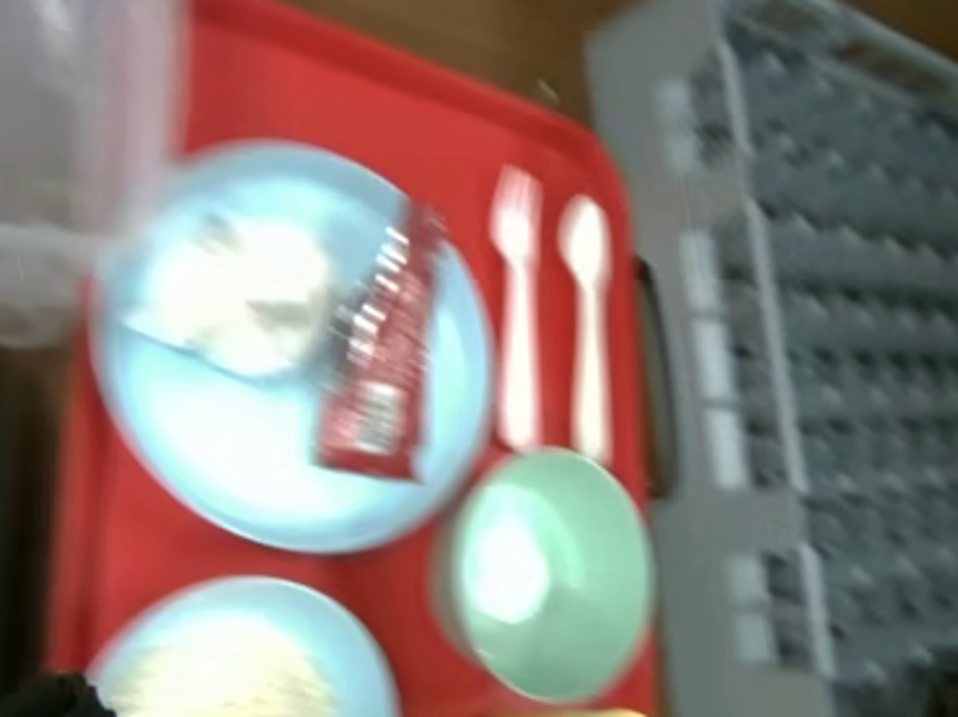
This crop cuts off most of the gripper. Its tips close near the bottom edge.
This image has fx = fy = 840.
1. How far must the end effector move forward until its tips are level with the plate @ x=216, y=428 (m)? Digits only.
0.246
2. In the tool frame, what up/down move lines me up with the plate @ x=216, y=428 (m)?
down 0.089
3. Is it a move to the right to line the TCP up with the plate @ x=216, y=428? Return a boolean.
false
